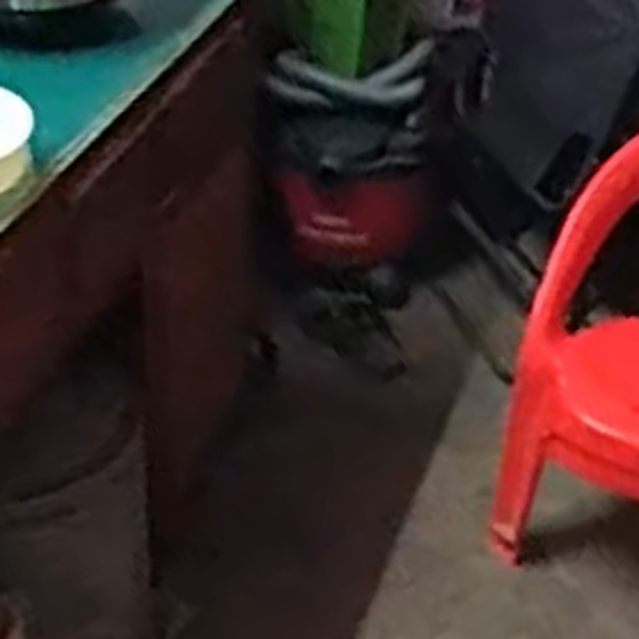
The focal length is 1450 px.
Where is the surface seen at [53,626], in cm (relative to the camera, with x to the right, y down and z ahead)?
(-34.7, 40.0, 190.6)

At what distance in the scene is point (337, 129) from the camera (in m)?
2.778

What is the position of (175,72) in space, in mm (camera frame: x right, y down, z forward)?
(-177, -304, 1782)

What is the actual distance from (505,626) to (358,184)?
96.4 centimetres

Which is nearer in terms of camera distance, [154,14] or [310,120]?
[154,14]

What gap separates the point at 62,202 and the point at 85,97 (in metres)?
0.180

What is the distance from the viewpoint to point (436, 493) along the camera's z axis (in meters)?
2.395

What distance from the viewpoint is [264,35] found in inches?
104.95

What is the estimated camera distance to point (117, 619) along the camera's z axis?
204.6 centimetres

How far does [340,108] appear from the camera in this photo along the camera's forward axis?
2787 millimetres

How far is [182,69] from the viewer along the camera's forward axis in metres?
1.827

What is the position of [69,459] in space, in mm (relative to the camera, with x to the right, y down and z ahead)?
(-285, 160, 1667)

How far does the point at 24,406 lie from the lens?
171.6 centimetres

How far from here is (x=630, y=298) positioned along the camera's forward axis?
2620 mm

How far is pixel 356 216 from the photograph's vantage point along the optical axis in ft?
9.543

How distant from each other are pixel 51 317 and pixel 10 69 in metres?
0.311

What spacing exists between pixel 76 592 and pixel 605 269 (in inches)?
46.54

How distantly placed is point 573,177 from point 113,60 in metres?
0.949

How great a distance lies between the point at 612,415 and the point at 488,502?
30.5cm
